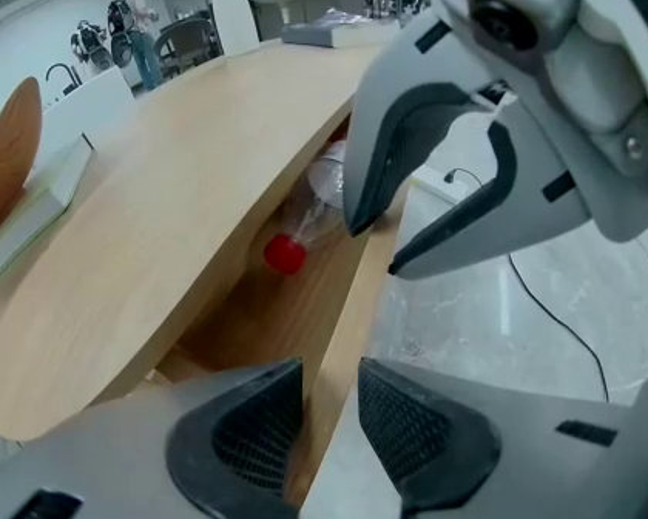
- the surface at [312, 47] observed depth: 37.0 centimetres
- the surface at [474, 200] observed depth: 8.0 centimetres
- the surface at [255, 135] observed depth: 15.7 centimetres
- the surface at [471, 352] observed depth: 44.1 centimetres
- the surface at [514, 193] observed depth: 6.5 centimetres
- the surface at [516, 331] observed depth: 44.7 centimetres
